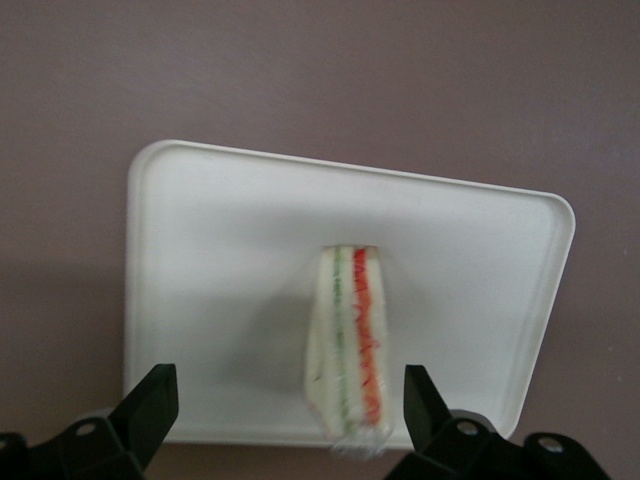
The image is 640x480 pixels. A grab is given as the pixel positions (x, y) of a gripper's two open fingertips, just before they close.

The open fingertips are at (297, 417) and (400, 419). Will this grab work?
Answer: Yes

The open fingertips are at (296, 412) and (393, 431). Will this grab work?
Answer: Yes

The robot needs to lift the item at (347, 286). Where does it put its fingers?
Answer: [[297, 415], [407, 380]]

